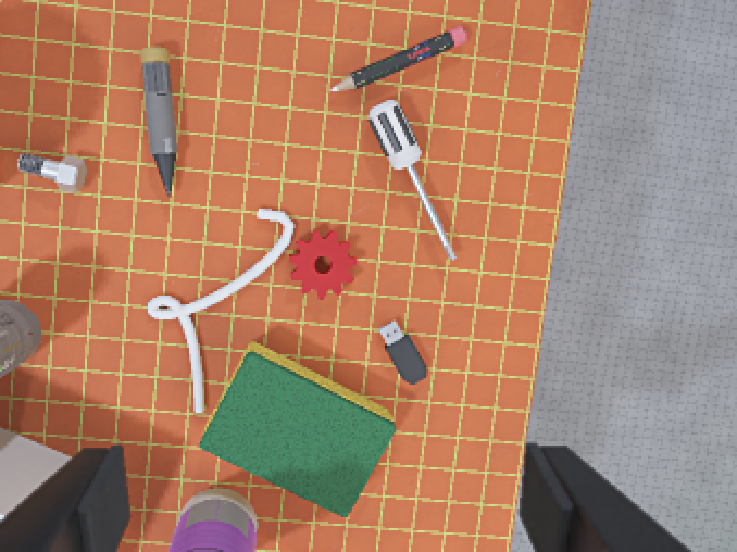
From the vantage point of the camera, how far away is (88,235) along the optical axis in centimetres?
38.1

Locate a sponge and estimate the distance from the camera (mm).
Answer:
(298,431), 385 mm

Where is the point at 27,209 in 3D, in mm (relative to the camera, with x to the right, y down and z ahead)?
(-213, -41, 374)

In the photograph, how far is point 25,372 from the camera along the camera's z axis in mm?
387

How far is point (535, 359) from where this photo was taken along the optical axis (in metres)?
0.432

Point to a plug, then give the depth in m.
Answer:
(403,353), 0.410 m

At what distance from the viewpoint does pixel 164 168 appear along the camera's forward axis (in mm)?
369

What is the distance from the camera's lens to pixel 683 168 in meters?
1.357

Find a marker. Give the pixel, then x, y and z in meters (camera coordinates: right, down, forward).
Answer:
(159, 111), at (-0.125, -0.097, 0.362)

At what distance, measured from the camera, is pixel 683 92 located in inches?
52.56

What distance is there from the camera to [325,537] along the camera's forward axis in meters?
0.429

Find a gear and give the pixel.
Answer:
(327, 277)

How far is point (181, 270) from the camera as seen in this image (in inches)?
15.44

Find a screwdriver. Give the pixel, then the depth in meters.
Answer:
(403,155), 0.381 meters
